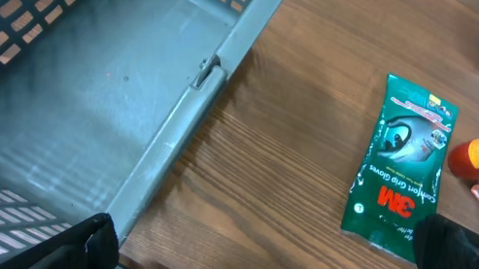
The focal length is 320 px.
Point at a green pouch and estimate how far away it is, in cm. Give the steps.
Pixel: (395, 187)
Edges: (365, 155), (439, 180)
Size in the image = sqrt((439 - 365)^2 + (180 - 155)^2) = 78 px
Actual size: about 12.5 cm
Distance = focal length * actual size / size in the image = 320 * 12.5 / 78 = 51.3 cm
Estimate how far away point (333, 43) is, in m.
0.565
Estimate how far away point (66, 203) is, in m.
0.355
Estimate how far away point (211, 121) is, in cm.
46.0
